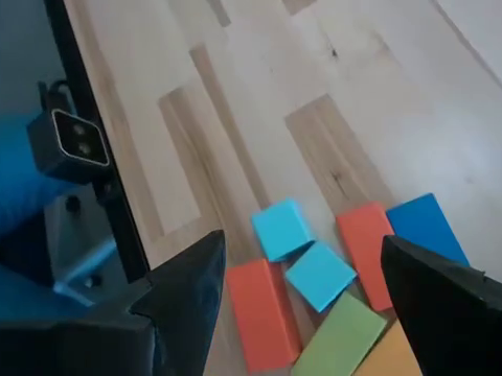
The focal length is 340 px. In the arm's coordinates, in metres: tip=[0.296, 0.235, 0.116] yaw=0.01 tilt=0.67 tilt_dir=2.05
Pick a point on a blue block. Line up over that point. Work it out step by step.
Blue block: pixel (426, 226)
Where the gripper would land: (349, 257)
Offset right in the image ≈ 0.045 m
Offset up in the image ≈ 0.019 m
Image right, in the arm's axes = (cos(yaw), sin(yaw)) = (cos(0.01), sin(0.01)) = (1.000, 0.010)
Image up, in the arm's axes = (-sin(yaw), cos(yaw)) = (-0.010, 1.000)
Move = offset right × image right + offset up × image up = 0.045 × (1.000, 0.010) + 0.019 × (-0.010, 1.000) = (0.045, 0.019) m
Target = tip + move = (0.296, 0.235) + (0.045, 0.019) = (0.341, 0.254) m
Length of the move = √(0.045² + 0.019²) = 0.049 m
Lined up to begin with (within 0.02 m)? 0.049 ≥ 0.02, so no
